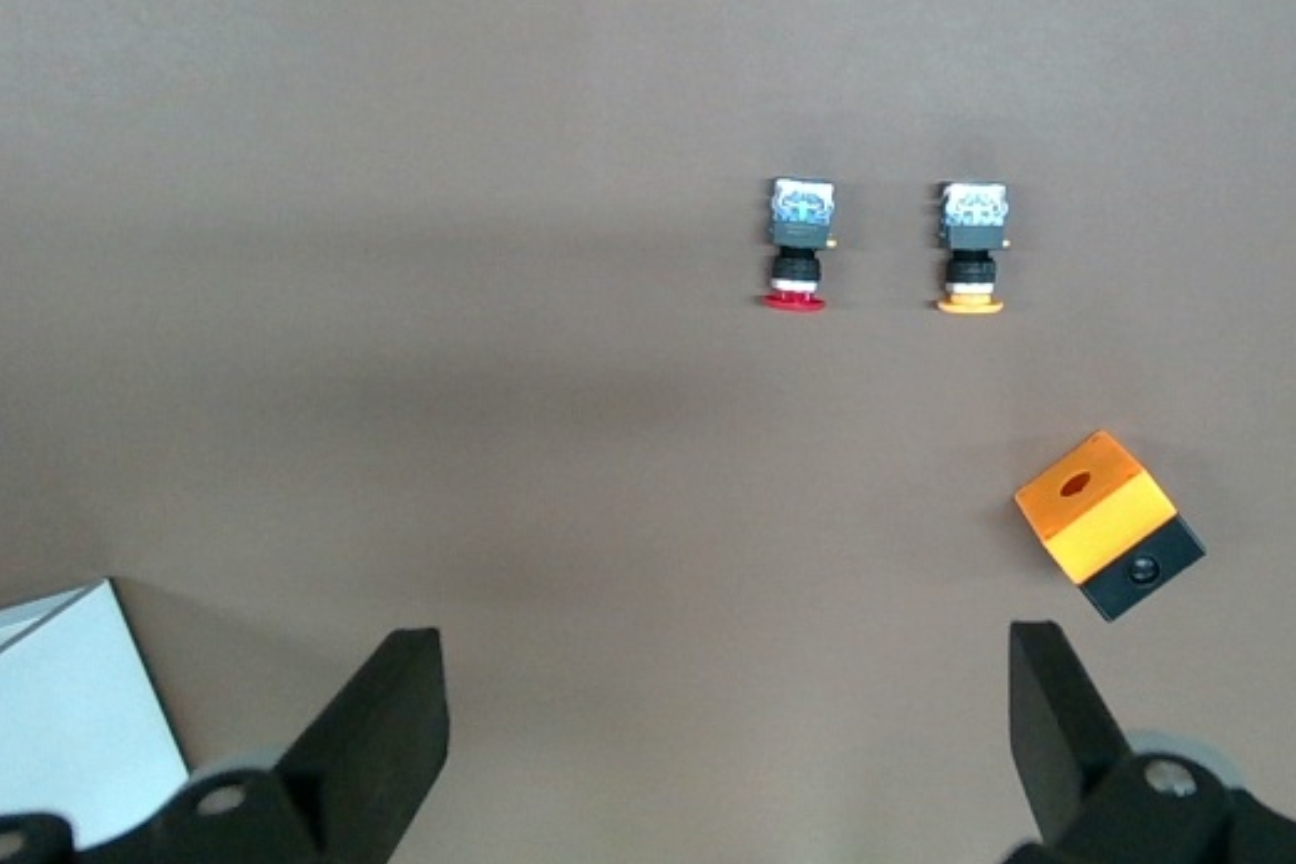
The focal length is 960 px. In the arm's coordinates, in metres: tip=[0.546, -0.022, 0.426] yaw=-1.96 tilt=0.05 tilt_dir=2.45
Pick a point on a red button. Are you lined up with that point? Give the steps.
Red button: at (795, 244)
Spot straight below the gripper: (775, 282)
Error right in the picture ~ 0.012 m
Error up in the picture ~ 0.022 m
Picture right, in the arm's axes = (cos(yaw), sin(yaw)) = (cos(-1.96), sin(-1.96)) = (-0.379, -0.925)
Picture up, in the arm's axes = (-sin(yaw), cos(yaw)) = (0.925, -0.379)
Move = error right * picture right + error up * picture up = 0.012 * (-0.379, -0.925) + 0.022 * (0.925, -0.379) = (0.016, -0.019) m
New position = tip + move = (0.546, -0.022) + (0.016, -0.019) = (0.562, -0.041) m
Length of the move = sqrt(0.016**2 + (-0.019)**2) = 0.025 m
Lined up (within 0.02 m)? 0.025 >= 0.02, so no
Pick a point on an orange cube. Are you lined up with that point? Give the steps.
Orange cube: at (1108, 527)
Spot straight below the gripper: (775, 282)
Error right in the picture ~ 0.186 m
Error up in the picture ~ -0.135 m
Picture right, in the arm's axes = (cos(yaw), sin(yaw)) = (cos(-1.96), sin(-1.96)) = (-0.379, -0.925)
Picture up, in the arm's axes = (-sin(yaw), cos(yaw)) = (0.925, -0.379)
Move = error right * picture right + error up * picture up = 0.186 * (-0.379, -0.925) + (-0.135) * (0.925, -0.379) = (-0.195, -0.121) m
New position = tip + move = (0.546, -0.022) + (-0.195, -0.121) = (0.351, -0.143) m
Length of the move = sqrt((-0.195)**2 + (-0.121)**2) = 0.229 m
Lined up (within 0.02 m)? 0.229 >= 0.02, so no
